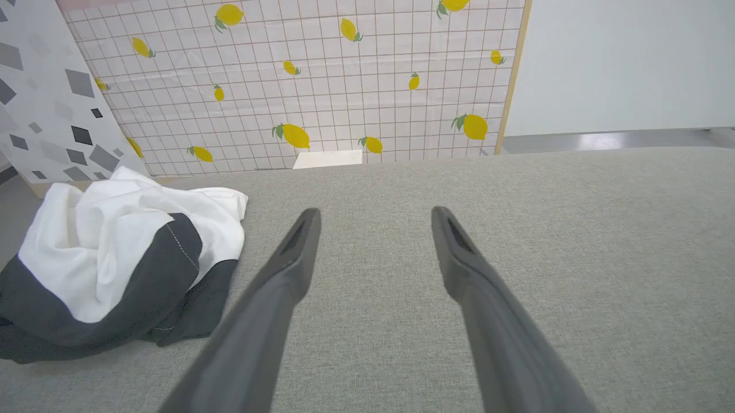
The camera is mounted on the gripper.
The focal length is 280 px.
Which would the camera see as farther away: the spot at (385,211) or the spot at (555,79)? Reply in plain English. Comparing how far the spot at (385,211) and the spot at (555,79) are from the camera, the farther is the spot at (555,79).
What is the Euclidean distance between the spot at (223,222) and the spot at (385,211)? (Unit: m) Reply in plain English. The real-world distance between the spot at (223,222) and the spot at (385,211) is approximately 0.176 metres.
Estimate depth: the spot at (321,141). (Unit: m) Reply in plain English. By my estimate, the spot at (321,141) is 0.939 metres from the camera.
